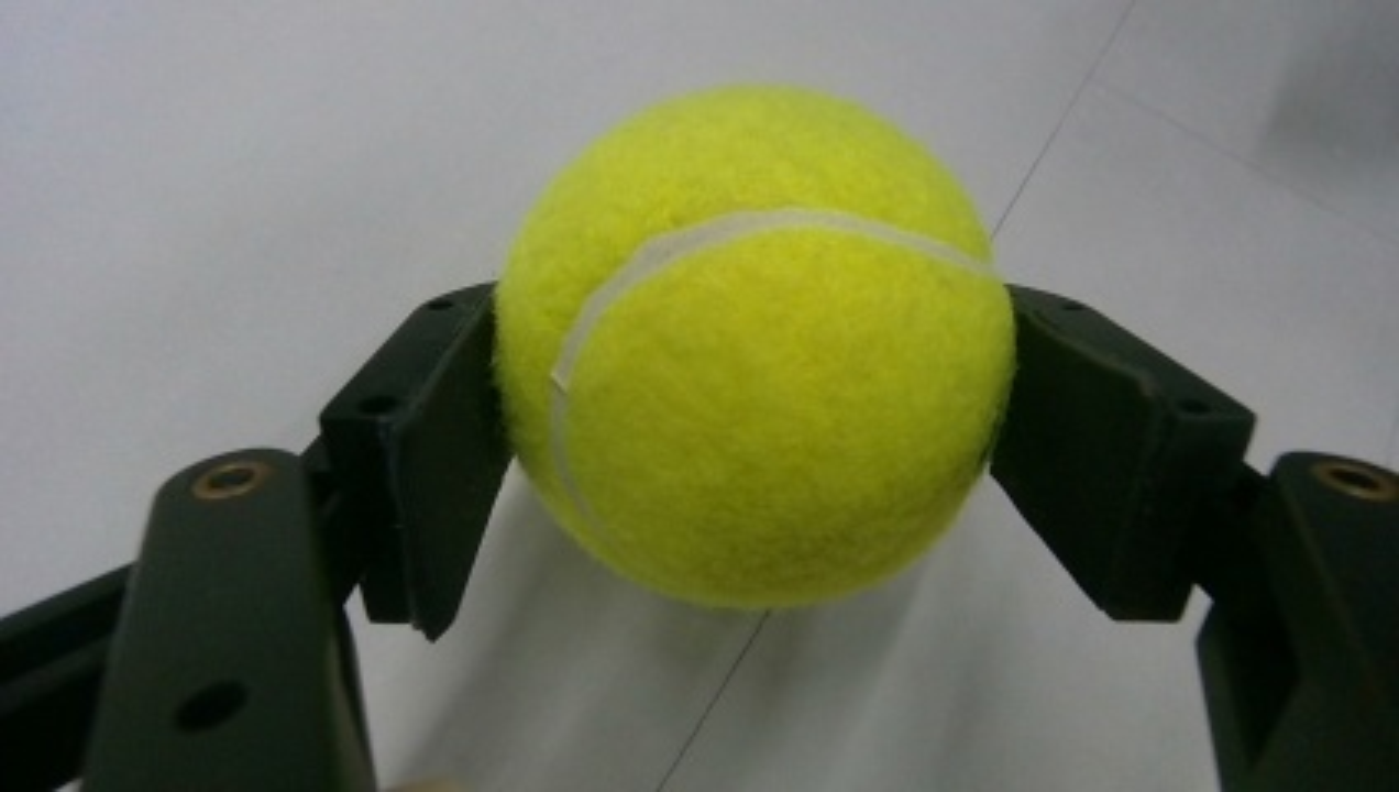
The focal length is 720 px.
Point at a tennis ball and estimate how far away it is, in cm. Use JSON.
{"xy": [753, 348], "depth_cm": 7.5}
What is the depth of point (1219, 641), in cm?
7.5
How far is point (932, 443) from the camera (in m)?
0.08
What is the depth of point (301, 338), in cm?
12.9
